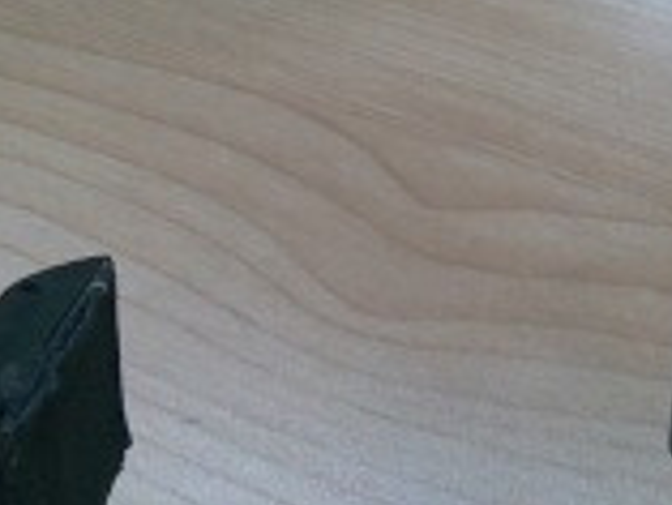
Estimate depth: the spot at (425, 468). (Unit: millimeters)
141 millimeters
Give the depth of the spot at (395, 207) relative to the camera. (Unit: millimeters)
168 millimeters
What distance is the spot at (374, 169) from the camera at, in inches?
6.8 inches
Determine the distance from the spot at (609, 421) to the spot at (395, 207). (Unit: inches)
2.1 inches
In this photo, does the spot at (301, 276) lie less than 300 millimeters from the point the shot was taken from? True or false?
True
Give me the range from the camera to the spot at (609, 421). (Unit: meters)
0.145 meters
